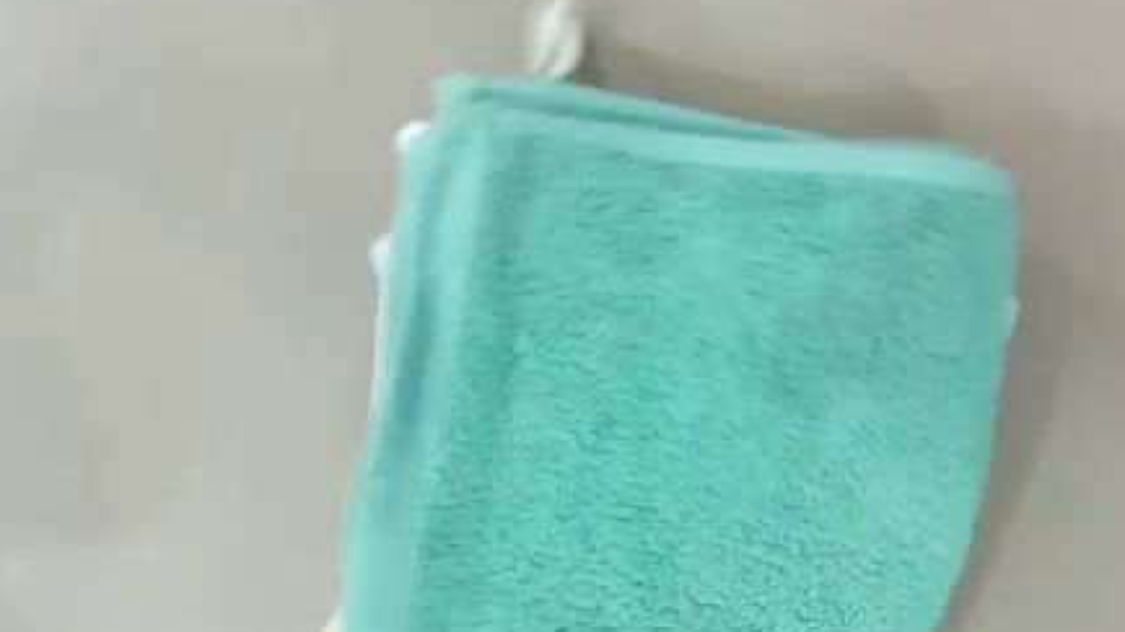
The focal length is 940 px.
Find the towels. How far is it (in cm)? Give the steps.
Position in the image: (683, 550)
Edges: (370, 408), (976, 511)
Span in pixels = sqrt((976 - 370)^2 + (511 - 408)^2) = 615 px
Physical span: about 17.4 cm
Depth = focal length * physical span / span in pixels = 940 * 17.4 / 615 = 26.6 cm
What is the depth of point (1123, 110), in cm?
23.2
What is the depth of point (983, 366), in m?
0.224
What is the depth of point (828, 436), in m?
0.238
